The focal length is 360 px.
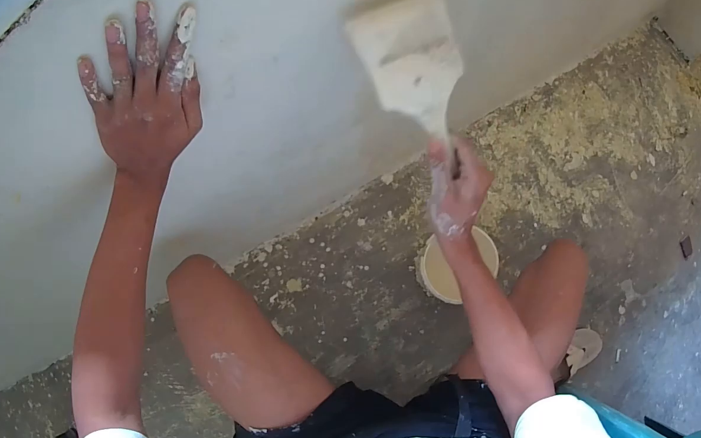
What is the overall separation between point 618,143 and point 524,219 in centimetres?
39.9

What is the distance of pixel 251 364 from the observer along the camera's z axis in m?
0.425

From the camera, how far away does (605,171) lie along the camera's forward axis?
79.1 centimetres

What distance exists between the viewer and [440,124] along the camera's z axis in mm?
339

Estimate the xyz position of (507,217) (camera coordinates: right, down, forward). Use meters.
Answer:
(0.366, 0.002, 0.794)

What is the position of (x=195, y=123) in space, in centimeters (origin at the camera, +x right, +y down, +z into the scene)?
(-13.0, -7.7, 27.5)

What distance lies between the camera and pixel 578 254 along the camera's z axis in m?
0.519

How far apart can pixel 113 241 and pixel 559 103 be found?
3.318 feet

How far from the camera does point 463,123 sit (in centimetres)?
82.4

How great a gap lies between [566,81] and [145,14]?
1.036 metres

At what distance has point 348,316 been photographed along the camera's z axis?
0.775 metres

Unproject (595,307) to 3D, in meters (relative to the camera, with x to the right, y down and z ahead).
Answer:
(0.605, 0.238, 0.736)

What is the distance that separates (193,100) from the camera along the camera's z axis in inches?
10.28

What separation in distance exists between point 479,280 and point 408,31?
0.261 meters

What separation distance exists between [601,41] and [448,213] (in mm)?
1010

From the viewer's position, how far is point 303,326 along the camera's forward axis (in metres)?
0.773

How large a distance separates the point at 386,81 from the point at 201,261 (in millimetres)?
361

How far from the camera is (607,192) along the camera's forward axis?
0.784 metres
